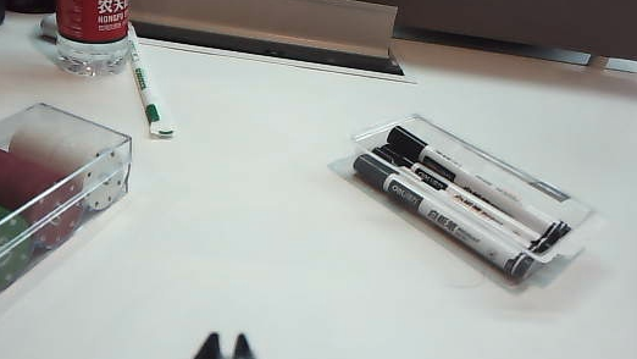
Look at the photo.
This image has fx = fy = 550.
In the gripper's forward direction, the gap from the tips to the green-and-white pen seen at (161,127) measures 0.324 m.
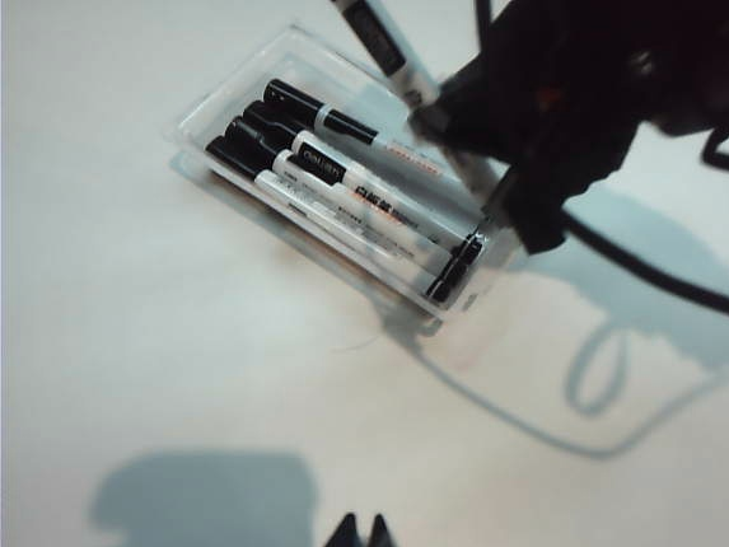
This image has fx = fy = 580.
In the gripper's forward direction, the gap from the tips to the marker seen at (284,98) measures 0.243 m.
